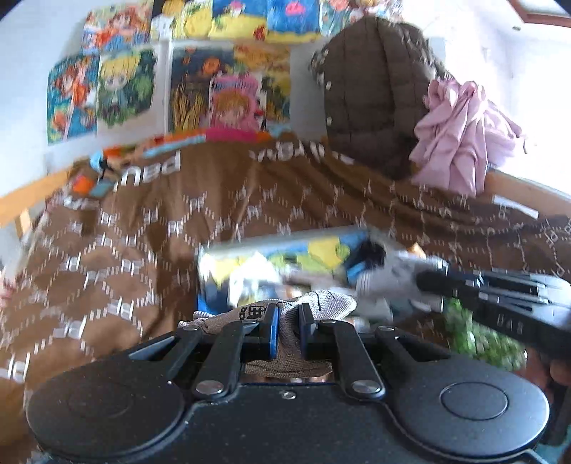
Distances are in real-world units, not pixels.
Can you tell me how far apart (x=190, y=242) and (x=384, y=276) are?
33.5cm

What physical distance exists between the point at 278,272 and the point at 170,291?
16.9 cm

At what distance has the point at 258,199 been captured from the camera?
1.899 feet

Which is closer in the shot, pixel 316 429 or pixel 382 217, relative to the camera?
pixel 316 429

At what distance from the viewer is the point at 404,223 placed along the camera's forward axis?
1.806 feet

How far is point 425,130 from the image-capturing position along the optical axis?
64.1 cm

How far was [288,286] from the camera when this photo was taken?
366mm

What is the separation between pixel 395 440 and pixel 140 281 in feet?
1.253

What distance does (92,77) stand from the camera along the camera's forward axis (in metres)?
0.680

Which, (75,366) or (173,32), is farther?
(173,32)

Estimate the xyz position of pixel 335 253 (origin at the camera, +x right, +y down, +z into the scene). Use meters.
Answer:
(0.088, 0.014, 0.499)

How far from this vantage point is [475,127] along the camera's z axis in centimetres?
52.9

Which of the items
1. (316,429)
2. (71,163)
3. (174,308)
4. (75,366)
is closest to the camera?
(316,429)

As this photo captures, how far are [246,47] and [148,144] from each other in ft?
1.899

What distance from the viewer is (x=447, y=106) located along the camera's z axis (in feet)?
1.872

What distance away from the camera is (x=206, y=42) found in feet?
2.677

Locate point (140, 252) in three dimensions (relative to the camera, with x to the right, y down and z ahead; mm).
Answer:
(-258, 10, 413)

